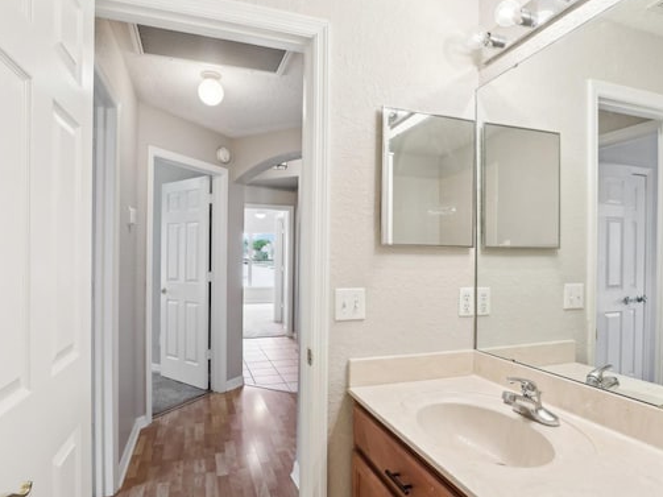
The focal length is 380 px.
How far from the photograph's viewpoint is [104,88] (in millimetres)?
1923

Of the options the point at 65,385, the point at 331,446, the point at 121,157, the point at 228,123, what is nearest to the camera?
the point at 65,385

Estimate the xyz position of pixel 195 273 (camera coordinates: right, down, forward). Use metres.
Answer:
(-1.33, 0.25, 3.75)

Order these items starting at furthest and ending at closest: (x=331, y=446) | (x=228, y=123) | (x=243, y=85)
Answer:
1. (x=228, y=123)
2. (x=243, y=85)
3. (x=331, y=446)

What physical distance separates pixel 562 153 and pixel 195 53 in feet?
6.44

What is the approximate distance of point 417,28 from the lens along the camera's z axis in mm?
1517

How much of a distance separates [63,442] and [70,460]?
0.09 m

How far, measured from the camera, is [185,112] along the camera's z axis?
3134 millimetres

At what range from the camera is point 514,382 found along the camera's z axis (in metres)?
1.30

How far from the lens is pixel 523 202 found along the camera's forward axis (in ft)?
4.77

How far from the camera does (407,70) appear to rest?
4.91ft

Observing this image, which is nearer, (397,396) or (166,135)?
(397,396)

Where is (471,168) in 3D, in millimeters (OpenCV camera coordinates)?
(573, -328, 1585)

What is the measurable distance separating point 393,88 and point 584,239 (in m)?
0.85

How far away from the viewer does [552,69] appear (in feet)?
4.25

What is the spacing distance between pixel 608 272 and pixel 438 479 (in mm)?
783

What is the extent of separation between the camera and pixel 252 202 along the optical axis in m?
6.08

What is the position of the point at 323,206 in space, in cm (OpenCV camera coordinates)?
(-3, -15, 137)

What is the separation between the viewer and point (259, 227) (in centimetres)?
993

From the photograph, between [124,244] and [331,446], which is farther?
[124,244]

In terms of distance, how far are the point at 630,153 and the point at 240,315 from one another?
134 inches

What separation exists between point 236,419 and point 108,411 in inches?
45.4

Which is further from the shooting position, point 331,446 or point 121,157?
point 121,157
